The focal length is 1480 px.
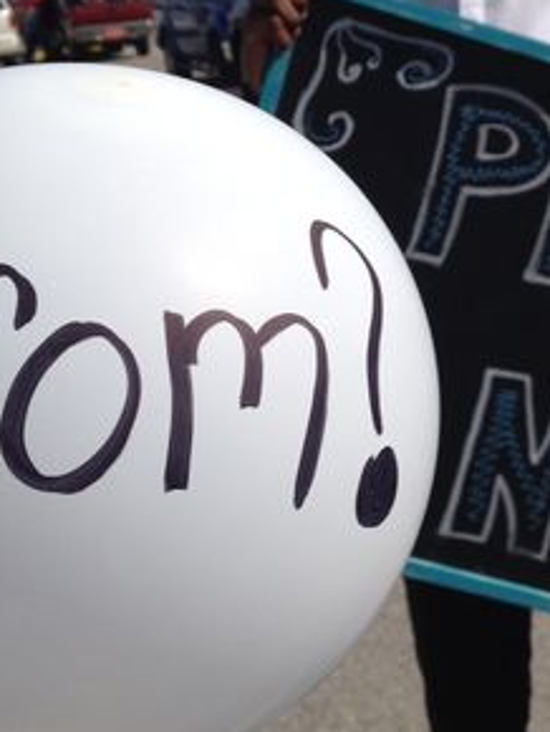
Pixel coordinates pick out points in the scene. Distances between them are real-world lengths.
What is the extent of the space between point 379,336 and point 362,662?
8.74ft

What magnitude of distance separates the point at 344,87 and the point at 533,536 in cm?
74

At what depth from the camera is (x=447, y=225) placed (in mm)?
2225

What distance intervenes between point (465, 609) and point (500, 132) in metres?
0.73

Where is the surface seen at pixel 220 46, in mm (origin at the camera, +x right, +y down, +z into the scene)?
(-589, -3496, 16201)

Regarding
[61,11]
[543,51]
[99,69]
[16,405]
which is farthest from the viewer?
[61,11]

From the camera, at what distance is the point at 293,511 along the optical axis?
120 cm

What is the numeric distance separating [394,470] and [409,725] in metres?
2.24

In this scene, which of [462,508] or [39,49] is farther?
[39,49]

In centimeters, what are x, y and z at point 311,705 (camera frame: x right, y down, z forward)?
(9, 82, 358)

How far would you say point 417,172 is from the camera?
2.21m

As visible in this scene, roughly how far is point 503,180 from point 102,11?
2364cm

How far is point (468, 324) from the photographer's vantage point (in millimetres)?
2235

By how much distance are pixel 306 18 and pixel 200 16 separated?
15248 mm

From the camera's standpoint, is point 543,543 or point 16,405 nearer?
point 16,405

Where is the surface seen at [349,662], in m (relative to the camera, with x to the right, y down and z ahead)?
(0.19, 0.77, 3.82)

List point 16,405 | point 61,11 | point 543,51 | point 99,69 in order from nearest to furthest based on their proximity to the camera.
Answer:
point 16,405 → point 99,69 → point 543,51 → point 61,11

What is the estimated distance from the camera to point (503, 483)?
2254 mm

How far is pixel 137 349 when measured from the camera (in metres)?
1.13

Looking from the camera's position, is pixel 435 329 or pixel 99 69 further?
pixel 435 329

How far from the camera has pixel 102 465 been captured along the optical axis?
3.67 ft

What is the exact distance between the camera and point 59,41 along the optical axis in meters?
25.3

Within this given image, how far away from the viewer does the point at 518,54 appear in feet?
6.97
